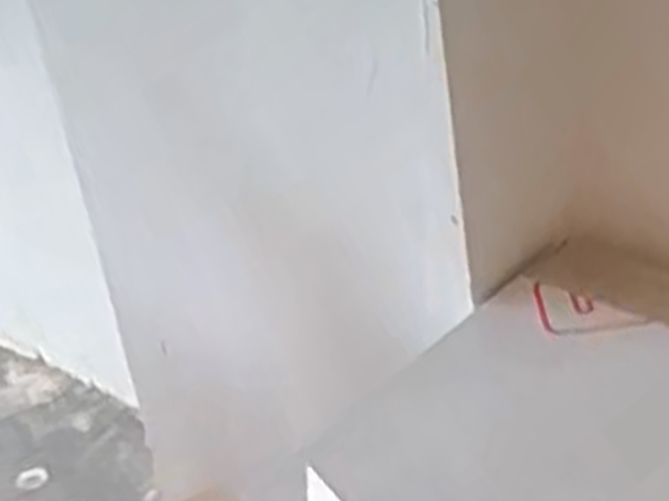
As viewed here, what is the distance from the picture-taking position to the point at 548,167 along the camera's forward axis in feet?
2.71

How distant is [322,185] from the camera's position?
1.37 meters

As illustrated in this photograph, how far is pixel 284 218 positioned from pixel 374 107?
16.7 cm

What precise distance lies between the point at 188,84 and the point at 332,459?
592 mm

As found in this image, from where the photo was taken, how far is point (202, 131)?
1.29m

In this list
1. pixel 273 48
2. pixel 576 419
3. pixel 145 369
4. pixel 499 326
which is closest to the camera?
pixel 576 419

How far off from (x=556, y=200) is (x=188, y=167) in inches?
23.21

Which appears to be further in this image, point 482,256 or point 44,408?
point 44,408

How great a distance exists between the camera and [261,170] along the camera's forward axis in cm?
134.2

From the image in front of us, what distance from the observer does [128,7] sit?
1106mm

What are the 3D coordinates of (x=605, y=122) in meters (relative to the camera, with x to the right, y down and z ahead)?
(0.185, -0.088, 0.816)

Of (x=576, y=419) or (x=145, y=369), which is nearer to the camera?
(x=576, y=419)

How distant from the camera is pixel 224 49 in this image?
1.19 metres

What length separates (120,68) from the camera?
1.20 metres

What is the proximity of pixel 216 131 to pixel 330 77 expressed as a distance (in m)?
0.13

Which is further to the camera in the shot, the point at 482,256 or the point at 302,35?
the point at 302,35

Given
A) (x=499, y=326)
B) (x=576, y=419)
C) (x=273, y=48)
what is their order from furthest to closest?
(x=273, y=48)
(x=499, y=326)
(x=576, y=419)

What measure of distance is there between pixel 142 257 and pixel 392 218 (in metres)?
0.29

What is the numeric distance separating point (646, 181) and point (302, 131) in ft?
1.81

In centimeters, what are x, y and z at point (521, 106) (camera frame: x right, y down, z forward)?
(12.6, -9.8, 81.3)

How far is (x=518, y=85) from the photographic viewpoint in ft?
2.65

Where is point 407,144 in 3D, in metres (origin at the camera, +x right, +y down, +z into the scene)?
(0.083, -0.120, 1.371)

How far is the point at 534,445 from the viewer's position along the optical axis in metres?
0.69
